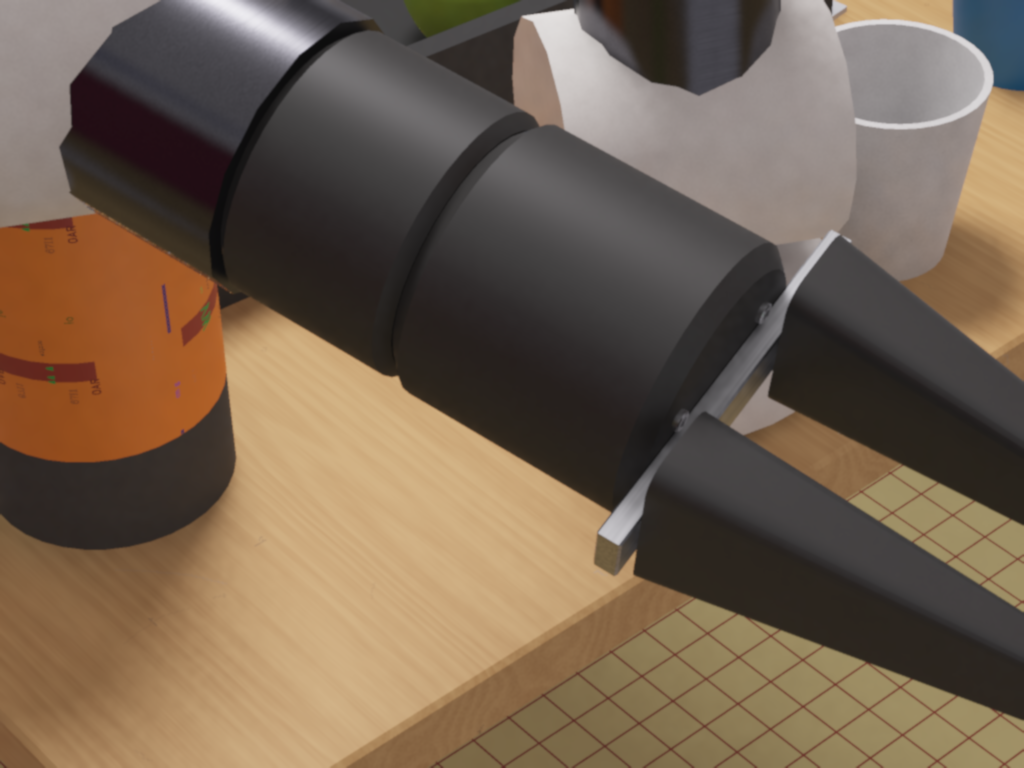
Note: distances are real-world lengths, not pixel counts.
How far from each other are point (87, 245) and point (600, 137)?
0.173 m

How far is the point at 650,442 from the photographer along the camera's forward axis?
54.5 cm

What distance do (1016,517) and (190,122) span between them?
0.646 feet

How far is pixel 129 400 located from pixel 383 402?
12.4 centimetres

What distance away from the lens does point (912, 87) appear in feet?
3.343

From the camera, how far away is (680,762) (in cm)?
180.1

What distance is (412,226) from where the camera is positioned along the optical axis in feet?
1.826

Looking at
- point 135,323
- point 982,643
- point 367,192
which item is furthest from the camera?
point 135,323

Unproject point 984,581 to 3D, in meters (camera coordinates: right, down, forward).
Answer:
(0.345, 0.144, 1.931)

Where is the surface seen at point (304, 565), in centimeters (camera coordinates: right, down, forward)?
(-7.0, 6.2, 89.8)

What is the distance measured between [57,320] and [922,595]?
0.393m

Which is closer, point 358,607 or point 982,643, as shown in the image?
point 982,643

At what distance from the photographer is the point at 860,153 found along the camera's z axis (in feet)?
3.171

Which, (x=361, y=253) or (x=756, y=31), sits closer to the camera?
(x=361, y=253)

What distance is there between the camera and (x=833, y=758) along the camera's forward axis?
5.910ft

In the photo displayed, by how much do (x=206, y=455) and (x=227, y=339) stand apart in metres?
0.096

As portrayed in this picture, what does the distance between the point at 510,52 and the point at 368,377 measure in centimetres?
14.7

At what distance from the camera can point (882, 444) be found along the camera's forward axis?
576mm

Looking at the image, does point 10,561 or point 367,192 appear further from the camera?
point 10,561

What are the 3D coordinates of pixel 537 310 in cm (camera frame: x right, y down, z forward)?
(0.5, -1.5, 54.7)

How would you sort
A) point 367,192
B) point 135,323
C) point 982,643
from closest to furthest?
point 982,643, point 367,192, point 135,323

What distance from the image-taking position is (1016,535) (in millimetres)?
1968

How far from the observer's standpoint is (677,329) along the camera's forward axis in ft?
1.768
